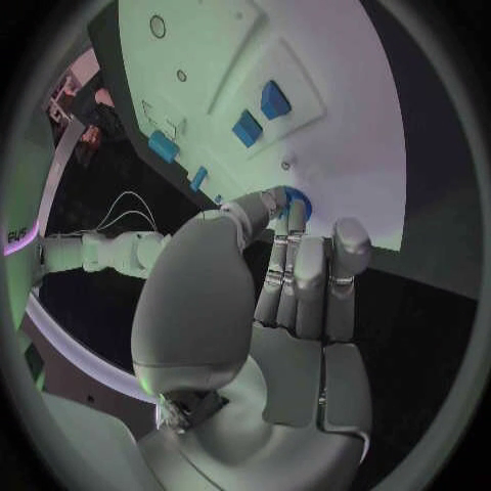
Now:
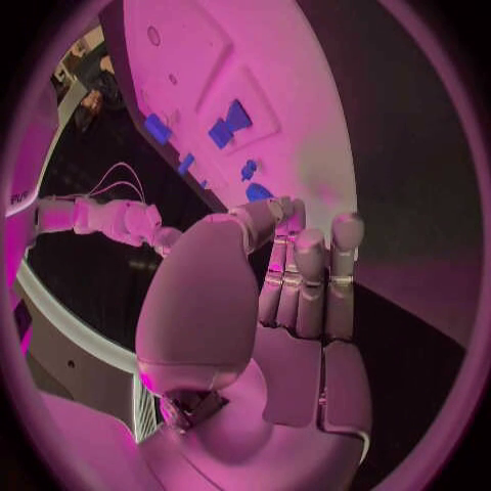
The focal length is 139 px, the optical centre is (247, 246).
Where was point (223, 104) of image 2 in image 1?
[251, 92]
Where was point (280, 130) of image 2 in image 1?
[325, 113]
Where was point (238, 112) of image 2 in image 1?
[275, 94]
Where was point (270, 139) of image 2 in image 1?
[310, 128]
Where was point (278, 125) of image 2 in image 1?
[323, 107]
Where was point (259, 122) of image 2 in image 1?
[299, 105]
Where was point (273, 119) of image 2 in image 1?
[318, 100]
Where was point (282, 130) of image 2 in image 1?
[328, 114]
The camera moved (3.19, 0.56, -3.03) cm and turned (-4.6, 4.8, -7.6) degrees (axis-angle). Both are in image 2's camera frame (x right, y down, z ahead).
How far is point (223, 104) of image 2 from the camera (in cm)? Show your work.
Same point in image 1: (251, 92)
Lens distortion: too large to triangulate
Depth ~ 10.9 cm
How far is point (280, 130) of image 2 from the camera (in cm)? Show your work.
Same point in image 1: (325, 113)
Lens distortion: too large to triangulate
Depth ~ 10.3 cm
